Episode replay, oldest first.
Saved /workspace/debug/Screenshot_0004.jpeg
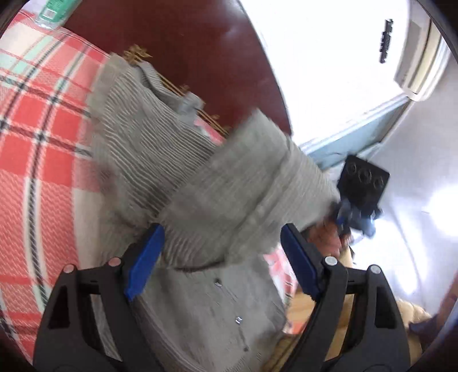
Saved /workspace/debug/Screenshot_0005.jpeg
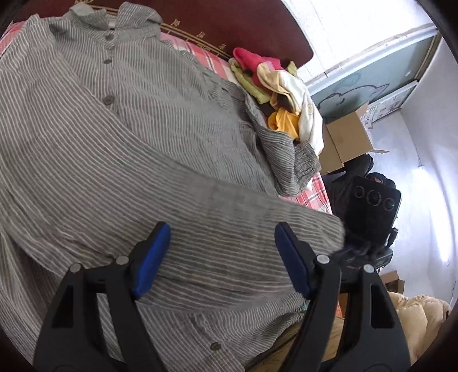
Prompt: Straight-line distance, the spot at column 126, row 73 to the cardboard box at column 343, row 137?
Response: Around 134.8 cm.

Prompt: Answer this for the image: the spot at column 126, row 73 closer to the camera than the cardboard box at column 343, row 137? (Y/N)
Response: Y

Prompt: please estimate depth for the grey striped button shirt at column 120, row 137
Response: Approximately 12.8 cm.

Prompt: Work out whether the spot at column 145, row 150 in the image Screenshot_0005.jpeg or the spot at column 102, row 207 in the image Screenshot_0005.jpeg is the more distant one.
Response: My answer is the spot at column 145, row 150 in the image Screenshot_0005.jpeg.

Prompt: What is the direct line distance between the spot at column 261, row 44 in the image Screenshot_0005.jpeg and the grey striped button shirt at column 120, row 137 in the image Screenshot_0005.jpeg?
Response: 47.1 cm

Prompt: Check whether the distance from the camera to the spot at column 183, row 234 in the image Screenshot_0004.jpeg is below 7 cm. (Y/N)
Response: N

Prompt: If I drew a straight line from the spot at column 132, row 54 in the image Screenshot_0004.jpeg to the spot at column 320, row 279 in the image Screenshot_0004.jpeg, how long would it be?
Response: About 38.7 cm.

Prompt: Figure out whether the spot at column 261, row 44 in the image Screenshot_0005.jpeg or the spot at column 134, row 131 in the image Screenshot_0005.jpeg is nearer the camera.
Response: The spot at column 134, row 131 in the image Screenshot_0005.jpeg is in front.

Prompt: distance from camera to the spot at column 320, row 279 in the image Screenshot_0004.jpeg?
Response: Looks like 6.2 cm.

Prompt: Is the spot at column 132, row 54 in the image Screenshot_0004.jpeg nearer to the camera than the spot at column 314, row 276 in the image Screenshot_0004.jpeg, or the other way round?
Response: the spot at column 314, row 276 in the image Screenshot_0004.jpeg

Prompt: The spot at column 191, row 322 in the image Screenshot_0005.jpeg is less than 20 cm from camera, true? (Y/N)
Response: Y

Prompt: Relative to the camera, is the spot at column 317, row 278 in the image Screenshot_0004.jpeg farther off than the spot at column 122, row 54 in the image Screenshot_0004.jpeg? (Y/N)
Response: N

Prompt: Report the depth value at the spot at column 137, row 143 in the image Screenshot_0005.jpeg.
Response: Approximately 13.7 cm.

